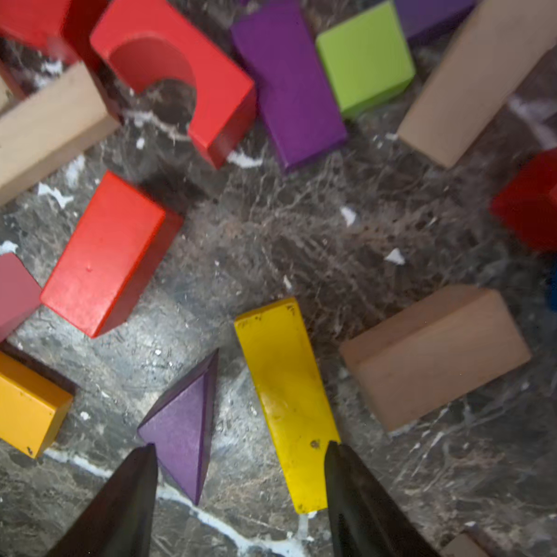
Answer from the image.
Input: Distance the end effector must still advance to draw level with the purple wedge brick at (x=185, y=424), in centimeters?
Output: 3.0 cm in the pointing direction.
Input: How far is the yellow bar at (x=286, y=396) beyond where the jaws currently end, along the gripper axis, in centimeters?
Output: Still 4.3 cm.
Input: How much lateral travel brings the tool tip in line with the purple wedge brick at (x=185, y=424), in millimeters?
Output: Maybe 22 mm to the left.
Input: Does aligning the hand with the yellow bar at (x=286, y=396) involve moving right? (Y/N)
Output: Y
